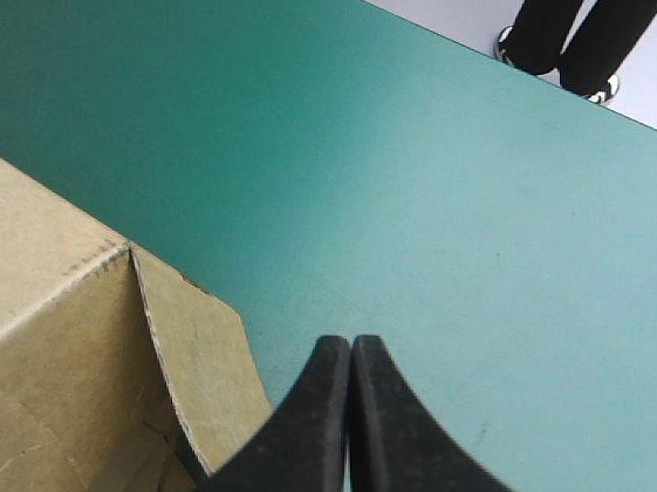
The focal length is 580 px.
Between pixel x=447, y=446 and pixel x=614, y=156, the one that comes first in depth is pixel x=447, y=446.
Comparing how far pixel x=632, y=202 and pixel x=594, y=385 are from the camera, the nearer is pixel x=594, y=385.
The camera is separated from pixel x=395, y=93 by 55.1 cm.
